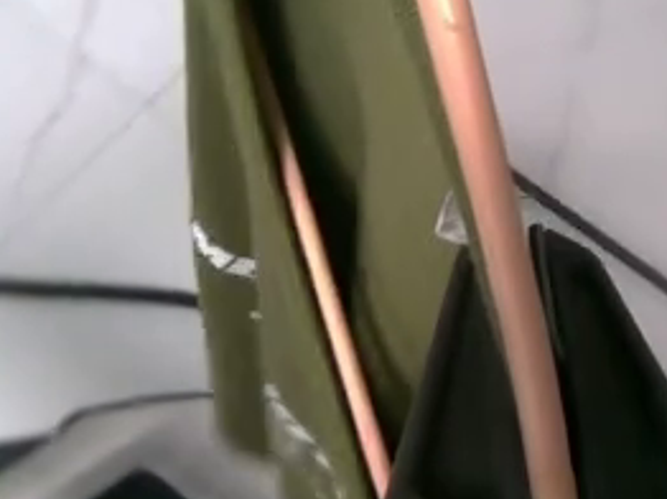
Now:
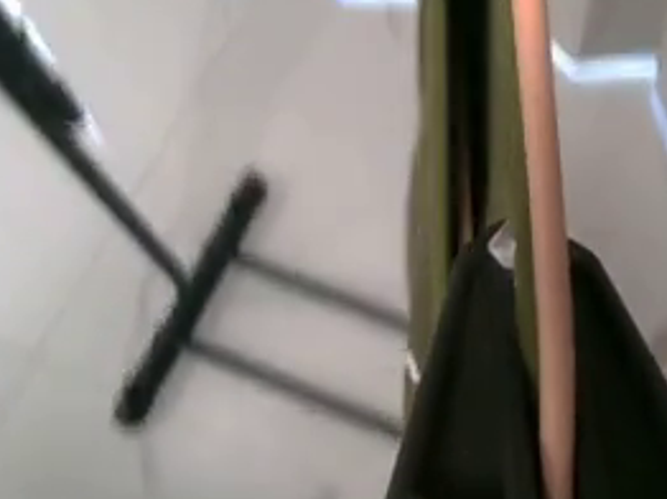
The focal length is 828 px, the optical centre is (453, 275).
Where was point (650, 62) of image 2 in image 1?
out of view
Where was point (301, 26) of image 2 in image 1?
out of view
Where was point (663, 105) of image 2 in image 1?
out of view
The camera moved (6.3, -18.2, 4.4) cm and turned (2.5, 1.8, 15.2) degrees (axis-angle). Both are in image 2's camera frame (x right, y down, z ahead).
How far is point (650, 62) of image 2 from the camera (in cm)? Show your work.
Match in image 1: out of view, so can't triangulate
Estimated depth ≈ 129.4 cm
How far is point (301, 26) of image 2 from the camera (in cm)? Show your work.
Match in image 1: out of view, so can't triangulate
Estimated depth ≈ 135.8 cm
